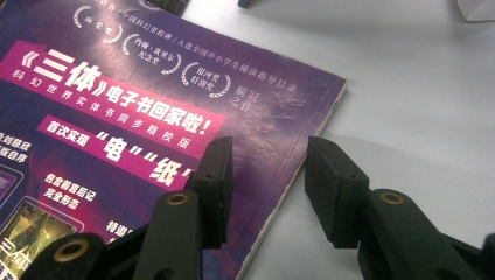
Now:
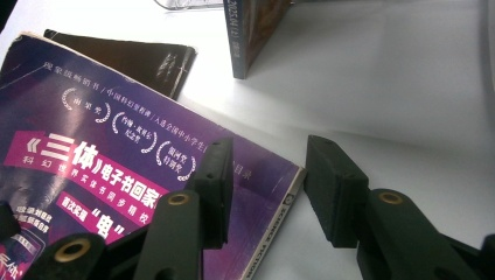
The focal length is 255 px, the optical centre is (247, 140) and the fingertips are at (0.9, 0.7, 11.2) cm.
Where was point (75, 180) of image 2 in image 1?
[67, 103]
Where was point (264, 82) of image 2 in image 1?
[268, 10]
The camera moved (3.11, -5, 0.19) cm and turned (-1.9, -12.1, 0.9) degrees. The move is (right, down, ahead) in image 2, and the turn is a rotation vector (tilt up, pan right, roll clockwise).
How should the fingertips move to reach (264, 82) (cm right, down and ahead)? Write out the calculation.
In image 1: (268, 10)
Lens distortion: small
Without the rotation = (268, 10) rotated by (1.9, 12.1, -0.9) degrees = (323, -7)
Shift in y = -7 - 82 = -89 px
Pixels from centre = -7 - 140 = -147 px
Depth = (focal length * move down - pixels from centre * move ahead) / shift = (255 * (-5) - (-147) * 0.19) / (-89) = (-1275 - (-27.93)) / (-89) = -1247.07 / (-89) = 14.0 cm
Right of the camera = (x - centre x) * depth / focal length = (264 - 247) * 14.0 / 255 = 0.9 cm
Down from the camera = (y - centre y) * depth / focal length = (82 - 140) * 14.0 / 255 = -3.2 cm
From the fingertips = (right, down, depth) - fingertips = (0.9, -3.2, 14.0) - (0.9, 0.7, 11.2) = (0.0, -3.9, 2.8) cm
Between the fingers? no
